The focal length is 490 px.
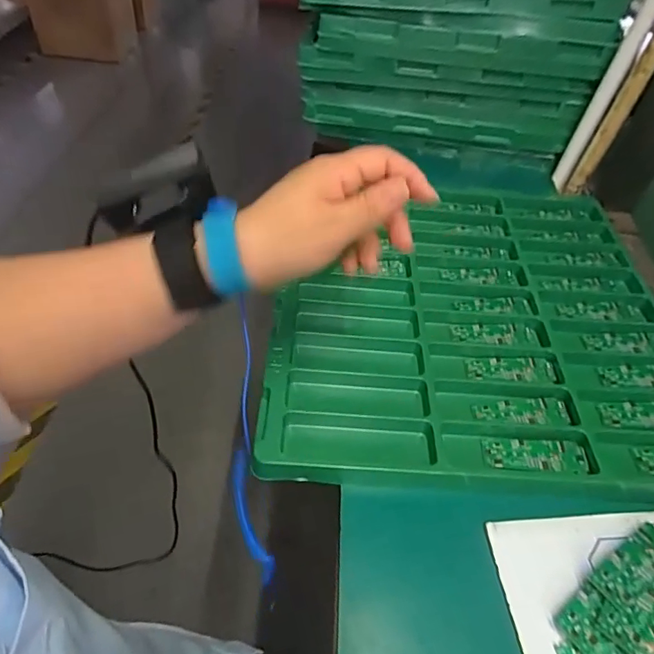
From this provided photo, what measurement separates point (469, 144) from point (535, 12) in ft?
0.49

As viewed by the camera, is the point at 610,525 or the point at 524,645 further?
the point at 610,525

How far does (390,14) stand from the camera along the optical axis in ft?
2.00

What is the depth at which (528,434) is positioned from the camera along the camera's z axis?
1.214 feet

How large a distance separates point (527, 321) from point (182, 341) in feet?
2.27

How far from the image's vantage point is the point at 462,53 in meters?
0.62

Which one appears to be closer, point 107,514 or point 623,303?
point 623,303

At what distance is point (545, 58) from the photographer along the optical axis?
24.07 inches

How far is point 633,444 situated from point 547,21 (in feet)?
1.59

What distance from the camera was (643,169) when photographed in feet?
1.95

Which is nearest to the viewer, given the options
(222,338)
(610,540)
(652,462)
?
(610,540)

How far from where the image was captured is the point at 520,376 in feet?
1.37

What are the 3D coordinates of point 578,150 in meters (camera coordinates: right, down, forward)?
(0.303, -0.206, 0.618)

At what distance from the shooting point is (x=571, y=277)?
1.705 ft

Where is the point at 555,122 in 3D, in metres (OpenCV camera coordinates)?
(0.288, -0.250, 0.651)

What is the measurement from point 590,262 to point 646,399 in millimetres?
187

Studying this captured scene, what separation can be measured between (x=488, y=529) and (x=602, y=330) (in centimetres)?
24.5

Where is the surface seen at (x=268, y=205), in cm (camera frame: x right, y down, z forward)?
(-3.4, -7.0, 30.2)

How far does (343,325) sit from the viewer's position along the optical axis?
45.9cm

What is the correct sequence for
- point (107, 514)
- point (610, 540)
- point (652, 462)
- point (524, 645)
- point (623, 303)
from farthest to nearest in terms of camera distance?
1. point (107, 514)
2. point (623, 303)
3. point (652, 462)
4. point (610, 540)
5. point (524, 645)

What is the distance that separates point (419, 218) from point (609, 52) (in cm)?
28.8

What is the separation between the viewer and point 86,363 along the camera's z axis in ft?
1.03

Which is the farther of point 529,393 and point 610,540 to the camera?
point 529,393
